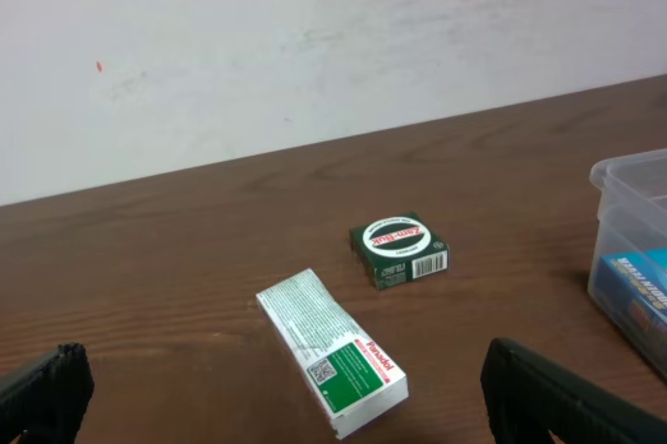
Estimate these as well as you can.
Seen from the wrist camera, is moving the green Zam-Buk box at pixel (403, 251) toward the container at pixel (635, 288) a move to the right or to the left? -> Right
Is the green Zam-Buk box at pixel (403, 251) narrow enough to fit in the gripper, which opens to 3 cm? Return a boolean. -> False
